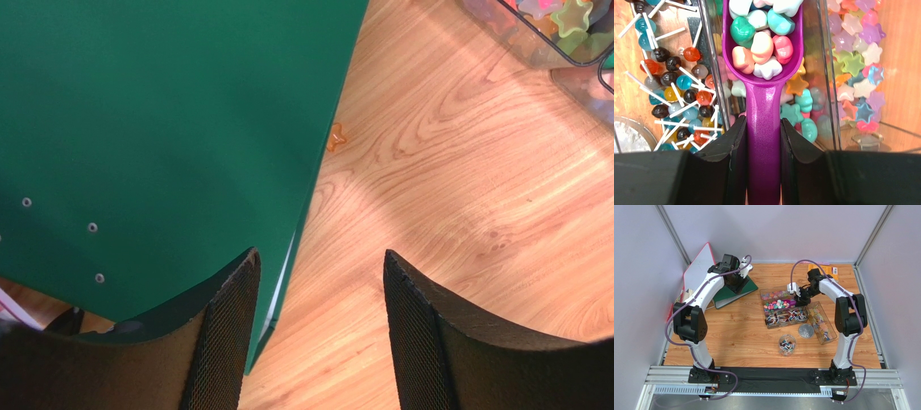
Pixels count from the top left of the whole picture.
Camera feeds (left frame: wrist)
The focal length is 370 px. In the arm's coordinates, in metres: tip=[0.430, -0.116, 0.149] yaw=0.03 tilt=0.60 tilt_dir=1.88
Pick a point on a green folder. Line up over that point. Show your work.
Green folder: at (142, 128)
Spot straight below the gripper: (357, 180)
Error right in the picture ≈ -0.137 m
Error up in the picture ≈ 0.040 m
Picture right, in the arm's axes = (cos(yaw), sin(yaw)) = (cos(0.03), sin(0.03)) = (1.000, 0.030)
Picture up, in the arm's axes = (-sin(yaw), cos(yaw)) = (-0.030, 1.000)
Move = error right × picture right + error up × picture up = -0.137 × (1.000, 0.030) + 0.040 × (-0.030, 1.000) = (-0.138, 0.036) m
Target = tip + move = (0.430, -0.116) + (-0.138, 0.036) = (0.292, -0.080) m
Length of the move = √((-0.138)² + 0.036²) = 0.143 m
Lined up to begin with (within 0.02 m)? 0.143 ≥ 0.02, so no
